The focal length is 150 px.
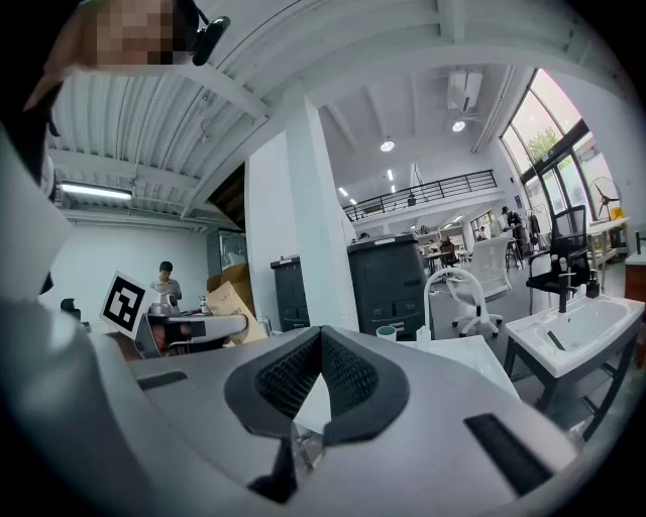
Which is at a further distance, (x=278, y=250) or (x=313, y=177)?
(x=278, y=250)

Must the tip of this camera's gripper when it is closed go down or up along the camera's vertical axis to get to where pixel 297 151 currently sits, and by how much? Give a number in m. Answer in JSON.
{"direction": "up", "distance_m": 0.728}

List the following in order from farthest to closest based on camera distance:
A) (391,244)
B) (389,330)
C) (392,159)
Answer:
(392,159) > (391,244) > (389,330)

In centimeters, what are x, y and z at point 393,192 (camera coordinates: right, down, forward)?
(277.4, -250.5, 557.2)

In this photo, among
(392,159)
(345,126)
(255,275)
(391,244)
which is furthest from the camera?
(392,159)

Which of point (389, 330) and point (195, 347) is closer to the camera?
point (195, 347)

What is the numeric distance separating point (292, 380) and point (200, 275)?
4125 mm

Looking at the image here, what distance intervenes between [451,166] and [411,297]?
20.777 ft

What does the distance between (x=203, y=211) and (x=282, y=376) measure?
3.591 meters

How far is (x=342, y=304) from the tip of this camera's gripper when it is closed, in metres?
0.693

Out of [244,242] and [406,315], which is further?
[244,242]

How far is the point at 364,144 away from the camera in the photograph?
5.094m

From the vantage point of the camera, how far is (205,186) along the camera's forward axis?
1.861 meters

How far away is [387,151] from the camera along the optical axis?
4.961 metres

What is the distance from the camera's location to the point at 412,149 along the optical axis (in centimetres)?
459.8

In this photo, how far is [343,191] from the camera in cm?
617.6

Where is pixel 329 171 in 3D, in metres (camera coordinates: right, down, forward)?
(0.040, -0.593, 1.002)

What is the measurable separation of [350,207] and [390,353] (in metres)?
6.742

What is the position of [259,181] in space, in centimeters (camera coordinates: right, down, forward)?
(-75.5, -86.8, 162.4)

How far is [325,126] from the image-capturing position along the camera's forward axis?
4116 millimetres

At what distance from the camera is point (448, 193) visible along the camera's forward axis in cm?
439.0

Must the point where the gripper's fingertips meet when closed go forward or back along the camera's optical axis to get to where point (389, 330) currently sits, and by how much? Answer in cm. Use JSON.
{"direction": "forward", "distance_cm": 46.2}

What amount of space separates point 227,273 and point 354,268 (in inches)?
45.60

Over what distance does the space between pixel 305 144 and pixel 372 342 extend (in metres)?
1.099

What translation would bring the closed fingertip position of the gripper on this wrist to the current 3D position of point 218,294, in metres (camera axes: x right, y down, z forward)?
(-0.146, 0.004, 0.086)

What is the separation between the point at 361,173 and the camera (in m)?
5.567

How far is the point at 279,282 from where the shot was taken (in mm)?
1341
